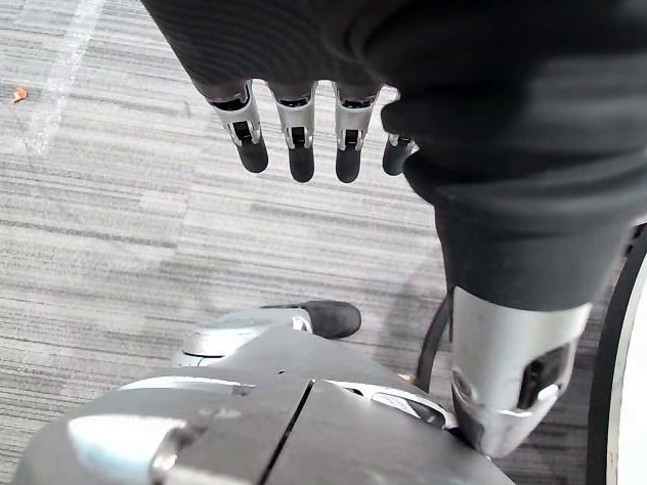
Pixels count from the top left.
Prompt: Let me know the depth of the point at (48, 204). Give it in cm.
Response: about 61.7 cm

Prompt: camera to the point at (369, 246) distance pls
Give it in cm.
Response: about 60.0 cm

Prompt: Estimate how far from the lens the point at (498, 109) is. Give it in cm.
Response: about 4.9 cm

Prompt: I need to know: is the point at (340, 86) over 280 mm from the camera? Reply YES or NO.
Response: NO

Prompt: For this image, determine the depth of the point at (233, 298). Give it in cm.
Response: about 56.8 cm

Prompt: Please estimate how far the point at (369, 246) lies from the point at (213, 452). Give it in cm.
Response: about 53.3 cm

